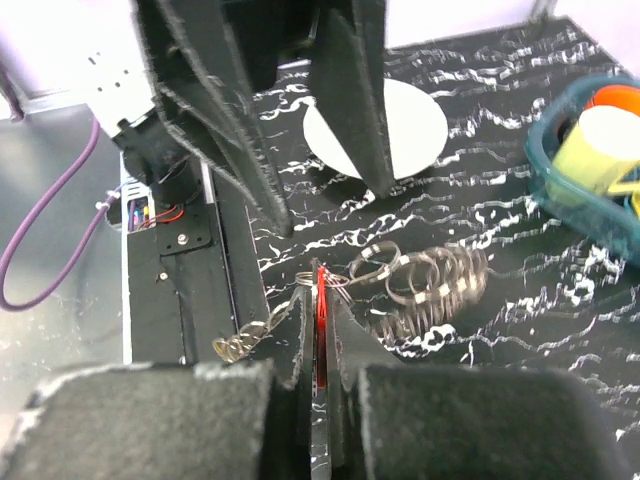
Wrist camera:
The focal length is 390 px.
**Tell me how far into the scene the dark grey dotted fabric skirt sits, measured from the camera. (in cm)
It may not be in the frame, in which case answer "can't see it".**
can't see it

